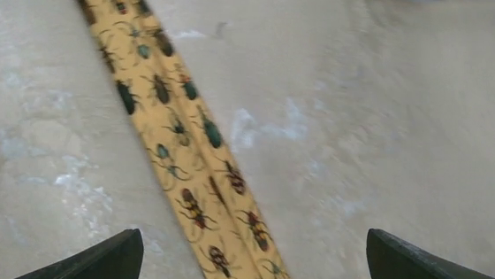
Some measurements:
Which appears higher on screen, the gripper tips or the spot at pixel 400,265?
the gripper tips
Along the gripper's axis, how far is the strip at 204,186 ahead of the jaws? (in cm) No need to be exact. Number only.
10
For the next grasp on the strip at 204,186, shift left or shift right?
left
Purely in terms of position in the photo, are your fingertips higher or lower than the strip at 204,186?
lower
